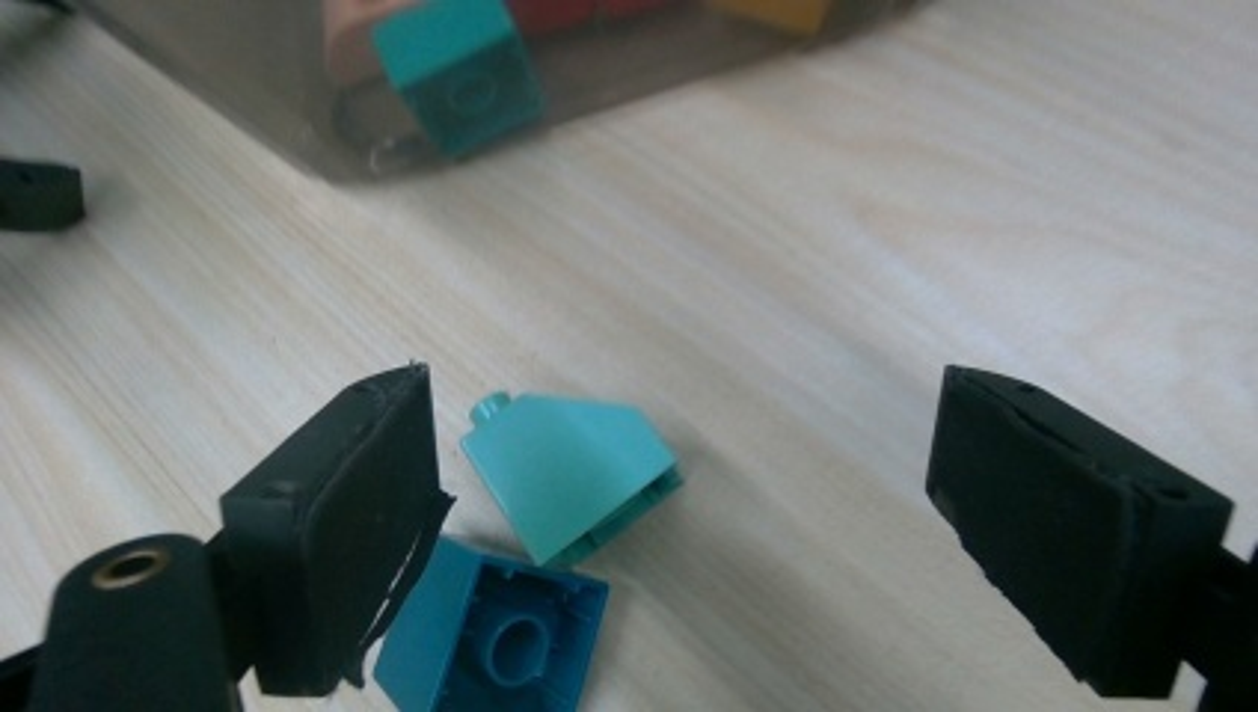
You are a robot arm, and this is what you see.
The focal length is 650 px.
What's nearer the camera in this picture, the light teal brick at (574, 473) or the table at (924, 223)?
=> light teal brick
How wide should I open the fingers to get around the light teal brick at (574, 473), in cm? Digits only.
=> 3.1
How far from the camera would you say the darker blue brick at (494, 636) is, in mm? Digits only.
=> 121
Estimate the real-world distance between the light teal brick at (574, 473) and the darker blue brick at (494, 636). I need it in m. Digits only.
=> 0.035
